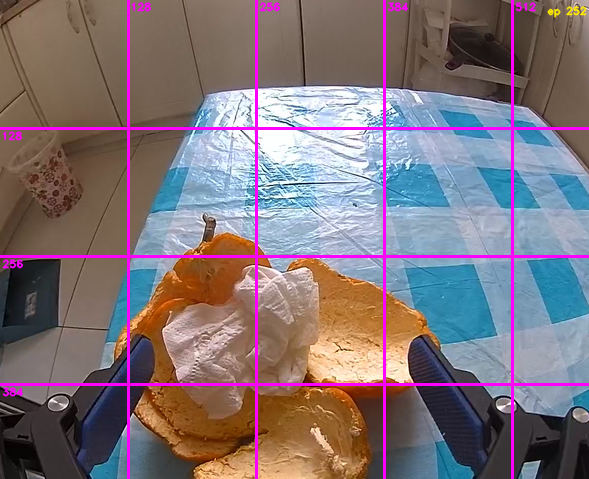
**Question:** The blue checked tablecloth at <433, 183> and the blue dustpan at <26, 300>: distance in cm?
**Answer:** Looks like 101.4 centimetres.

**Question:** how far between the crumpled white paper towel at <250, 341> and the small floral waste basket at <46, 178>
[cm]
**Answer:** About 105.1 centimetres apart.

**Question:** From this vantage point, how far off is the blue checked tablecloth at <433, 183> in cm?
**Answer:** Approximately 25.5 centimetres.

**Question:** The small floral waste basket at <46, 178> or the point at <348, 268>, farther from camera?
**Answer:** I think the small floral waste basket at <46, 178>.

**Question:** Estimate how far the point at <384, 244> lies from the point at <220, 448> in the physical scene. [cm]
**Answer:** Around 16.4 centimetres.

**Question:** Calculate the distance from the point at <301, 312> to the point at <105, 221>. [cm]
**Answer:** It's about 94.0 centimetres.

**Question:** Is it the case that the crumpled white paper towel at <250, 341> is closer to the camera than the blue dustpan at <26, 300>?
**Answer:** Yes.

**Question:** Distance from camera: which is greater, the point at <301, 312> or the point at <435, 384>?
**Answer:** The point at <301, 312> is farther.

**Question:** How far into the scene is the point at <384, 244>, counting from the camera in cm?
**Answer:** I'd say 21.4 centimetres.

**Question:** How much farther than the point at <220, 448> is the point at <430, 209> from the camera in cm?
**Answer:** About 11.6 centimetres.

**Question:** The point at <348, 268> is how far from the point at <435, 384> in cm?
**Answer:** That's roughly 12.1 centimetres.

